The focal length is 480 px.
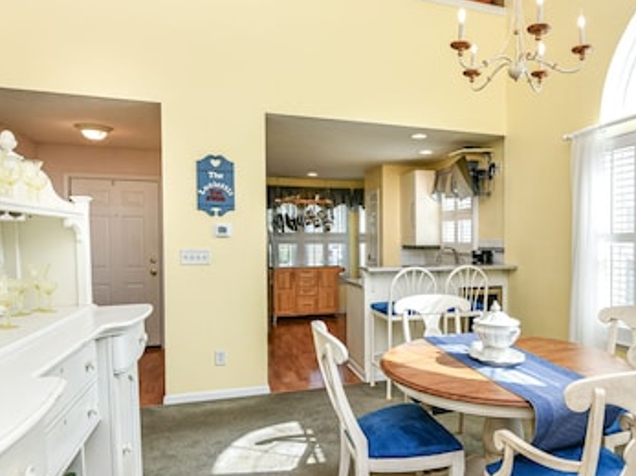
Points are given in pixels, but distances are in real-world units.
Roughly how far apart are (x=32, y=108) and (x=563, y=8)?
4312 millimetres

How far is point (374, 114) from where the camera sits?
420 cm

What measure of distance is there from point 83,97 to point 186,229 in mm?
1192

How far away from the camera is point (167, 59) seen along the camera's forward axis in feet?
12.9

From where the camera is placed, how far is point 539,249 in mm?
3880

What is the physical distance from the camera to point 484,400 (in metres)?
1.67

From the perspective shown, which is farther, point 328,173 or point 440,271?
point 328,173

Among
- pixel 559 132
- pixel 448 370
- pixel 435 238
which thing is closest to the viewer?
pixel 448 370

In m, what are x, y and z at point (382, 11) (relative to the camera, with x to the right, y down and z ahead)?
(0.59, -2.03, 4.16)

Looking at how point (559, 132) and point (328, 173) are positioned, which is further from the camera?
point (328, 173)

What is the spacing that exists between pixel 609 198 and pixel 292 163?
15.0 ft

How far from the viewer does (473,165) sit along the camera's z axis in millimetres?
4972

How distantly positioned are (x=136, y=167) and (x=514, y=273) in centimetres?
448

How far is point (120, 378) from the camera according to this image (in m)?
2.23

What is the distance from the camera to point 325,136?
4930 mm

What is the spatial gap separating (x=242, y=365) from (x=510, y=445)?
285 centimetres

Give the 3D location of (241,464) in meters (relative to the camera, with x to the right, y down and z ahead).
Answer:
(-0.38, 1.24, 2.95)

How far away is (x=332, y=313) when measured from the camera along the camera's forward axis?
26.6 feet

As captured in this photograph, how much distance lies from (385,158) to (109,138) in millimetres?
3065

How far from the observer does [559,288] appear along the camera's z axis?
3637 mm

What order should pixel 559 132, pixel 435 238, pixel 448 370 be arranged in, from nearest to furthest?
pixel 448 370, pixel 559 132, pixel 435 238

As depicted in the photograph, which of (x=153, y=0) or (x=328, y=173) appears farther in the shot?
(x=328, y=173)

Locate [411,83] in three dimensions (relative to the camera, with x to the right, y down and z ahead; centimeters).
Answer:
(87, -142, 424)
